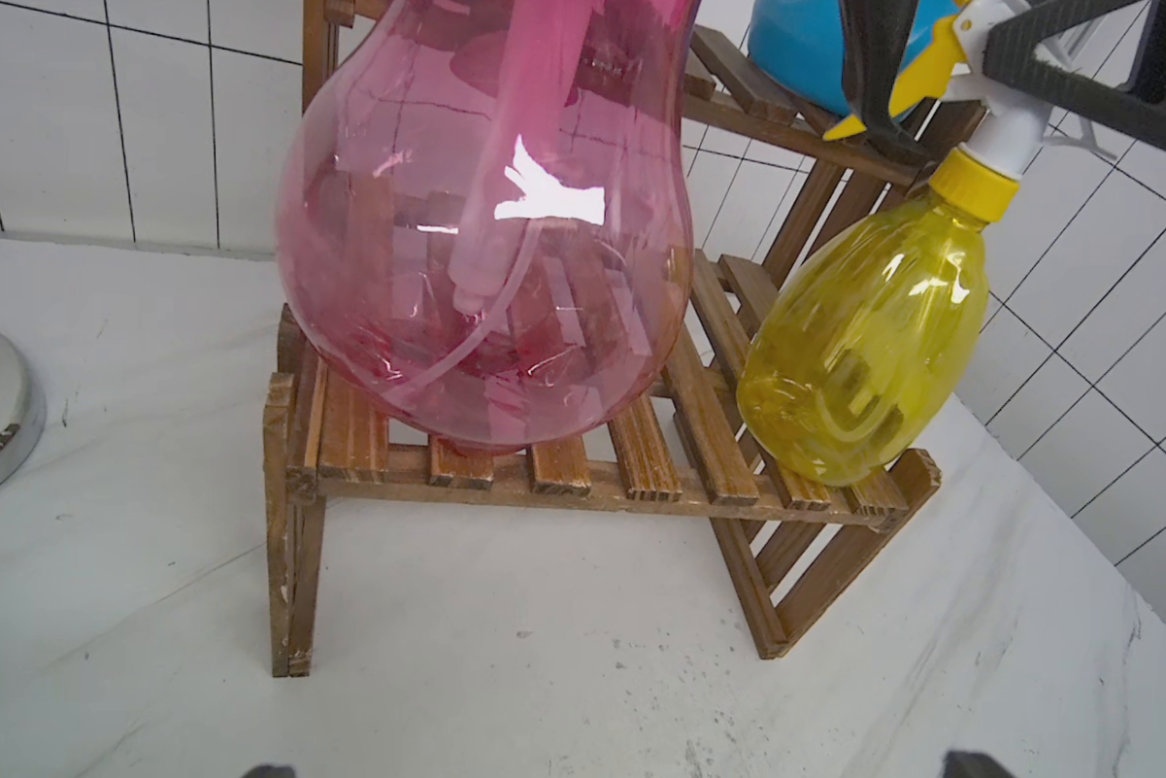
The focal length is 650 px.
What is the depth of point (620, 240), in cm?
20.4
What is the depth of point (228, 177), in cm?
49.0
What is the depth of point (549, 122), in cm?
18.2
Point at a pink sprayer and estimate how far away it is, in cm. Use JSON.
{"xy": [486, 209], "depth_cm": 19.0}
